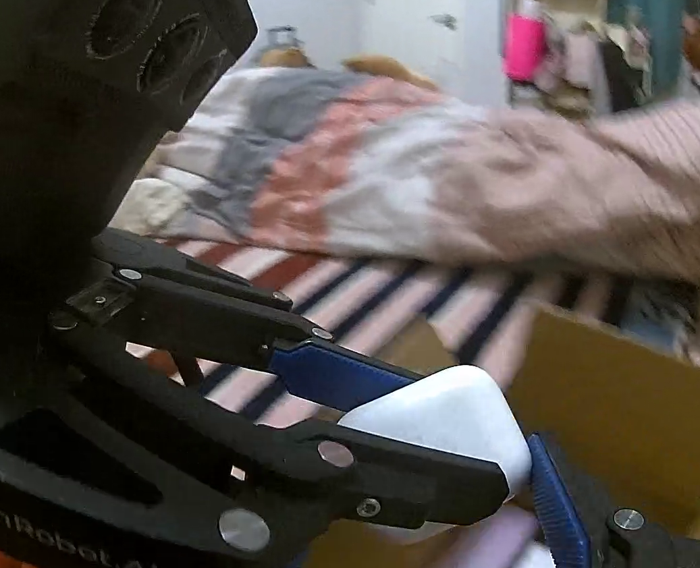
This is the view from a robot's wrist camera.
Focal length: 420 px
Is point (122, 214) nearer the camera than point (389, 24), or is it the reverse?
[A] point (122, 214)
[B] point (389, 24)
[A]

Distance of point (256, 222) from the lens?
[A] 15.5 inches
[B] 26.3 inches
[B]

Estimate the camera's range to the lilac tube at (480, 565).
[A] 2.9 inches
[B] 4.7 inches
[C] 7.8 inches
[C]

distance from camera to point (229, 419)?
[A] 1.3 inches
[B] 2.6 inches
[C] 0.7 inches
[B]

Estimate the distance that separates the lilac tube at (480, 565) and point (256, 222).
[A] 13.0 inches
[B] 41.4 inches
[C] 7.3 inches
[D] 23.1 inches
[D]

Figure out the depth difference between point (553, 21) and the closer point (522, 479)
[A] 76.8 inches
[B] 160.7 inches
[C] 111.1 inches
[A]

Report the depth value at point (661, 470).
[A] 3.9 inches
[B] 5.6 inches
[B]

